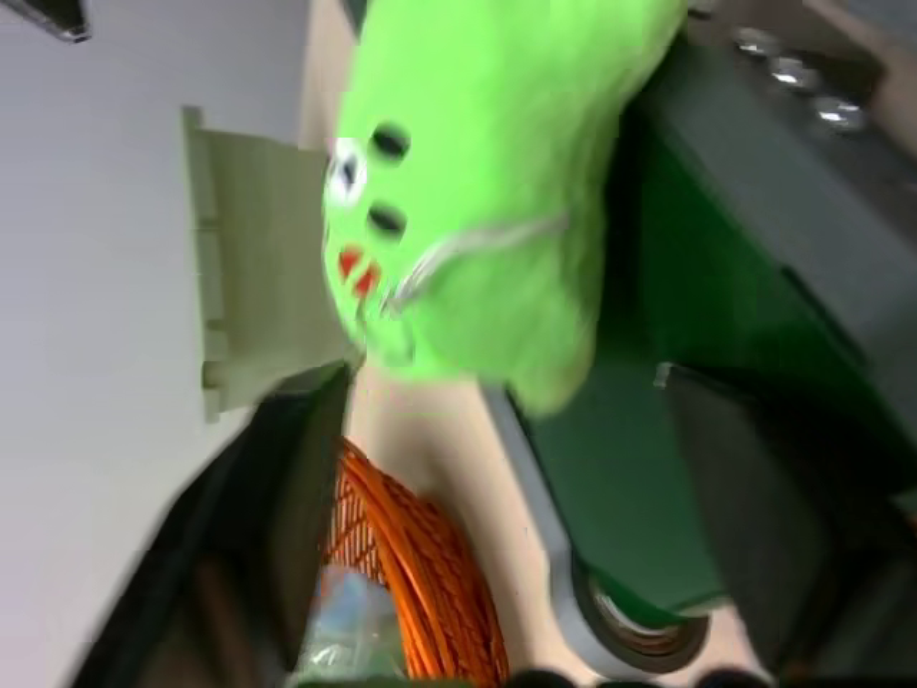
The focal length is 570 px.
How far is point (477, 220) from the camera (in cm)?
9.5
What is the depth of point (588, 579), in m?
0.144
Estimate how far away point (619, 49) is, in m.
0.086
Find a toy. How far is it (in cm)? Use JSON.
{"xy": [474, 215], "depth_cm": 9.5}
